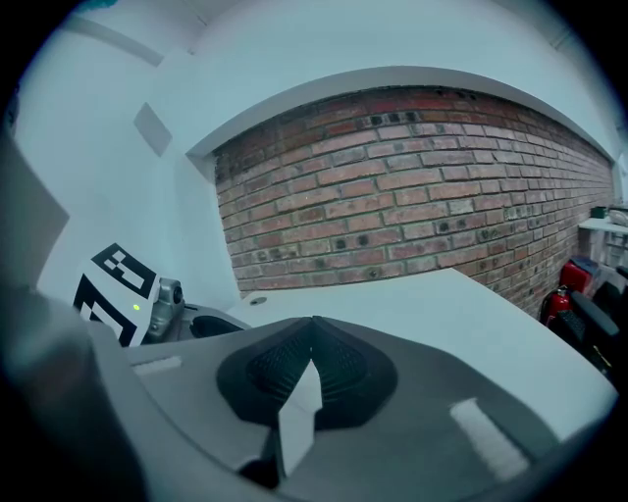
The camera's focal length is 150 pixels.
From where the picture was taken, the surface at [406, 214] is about 17.1 in away.
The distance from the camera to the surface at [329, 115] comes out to 17.0 in.
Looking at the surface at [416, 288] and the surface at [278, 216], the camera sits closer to the surface at [416, 288].
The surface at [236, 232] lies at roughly 23.8 in from the camera.
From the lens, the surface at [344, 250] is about 19.9 in away.
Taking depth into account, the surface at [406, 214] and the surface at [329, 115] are 17.7 in apart.
